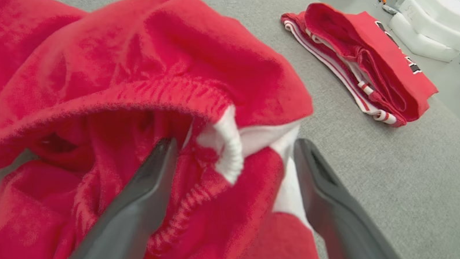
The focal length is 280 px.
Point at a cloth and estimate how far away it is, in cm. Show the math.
Position in the image: (346, 38)
Opposite edges: (313, 3), (418, 118)
Span in pixels = √((418 - 313)² + (118 - 3)²) = 156 px
True span ≈ 16.2 cm
Distance = focal length × true span / span in pixels = 280 × 16.2 / 156 = 29.1 cm
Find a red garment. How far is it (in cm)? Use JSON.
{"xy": [3, 73], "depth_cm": 12.1}
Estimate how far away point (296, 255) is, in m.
0.101
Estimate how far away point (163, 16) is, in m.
0.095
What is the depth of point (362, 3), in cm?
203.9
